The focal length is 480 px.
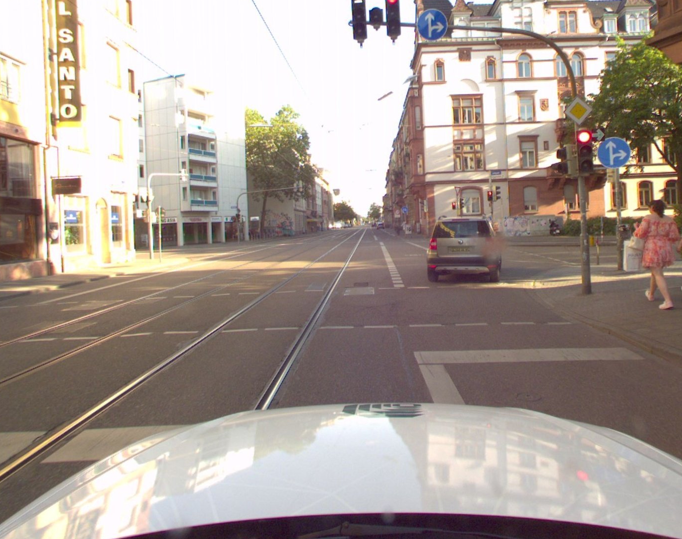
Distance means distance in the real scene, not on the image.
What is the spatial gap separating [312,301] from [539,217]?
3155 centimetres

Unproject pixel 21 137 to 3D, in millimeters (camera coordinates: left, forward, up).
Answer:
(11064, 17313, 4619)

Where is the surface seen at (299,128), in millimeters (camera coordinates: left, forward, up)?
(5743, 70020, 20759)

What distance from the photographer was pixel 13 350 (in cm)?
708

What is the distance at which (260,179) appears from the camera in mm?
66787

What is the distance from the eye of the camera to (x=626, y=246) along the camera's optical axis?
24.1ft

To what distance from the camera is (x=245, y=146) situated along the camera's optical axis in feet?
206

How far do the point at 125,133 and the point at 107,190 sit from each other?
3405 millimetres

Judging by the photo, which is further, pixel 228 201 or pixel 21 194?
pixel 228 201

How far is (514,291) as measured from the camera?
1003 centimetres

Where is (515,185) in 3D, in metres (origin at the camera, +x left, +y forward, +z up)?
(-15.45, 40.52, 7.27)

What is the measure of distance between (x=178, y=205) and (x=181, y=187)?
6.34 feet

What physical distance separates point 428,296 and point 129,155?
20790 millimetres

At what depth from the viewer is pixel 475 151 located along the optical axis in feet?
133

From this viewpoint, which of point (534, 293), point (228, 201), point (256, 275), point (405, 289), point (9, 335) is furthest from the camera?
point (228, 201)

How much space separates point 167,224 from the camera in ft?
189

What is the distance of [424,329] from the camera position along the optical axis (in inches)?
278

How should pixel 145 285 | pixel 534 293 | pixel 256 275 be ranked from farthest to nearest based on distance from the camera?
pixel 256 275, pixel 145 285, pixel 534 293

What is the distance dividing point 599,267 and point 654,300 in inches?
258

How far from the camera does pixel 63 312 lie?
10171 mm

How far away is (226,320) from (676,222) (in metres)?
7.29

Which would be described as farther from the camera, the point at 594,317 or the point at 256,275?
the point at 256,275

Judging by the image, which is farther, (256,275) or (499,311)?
(256,275)
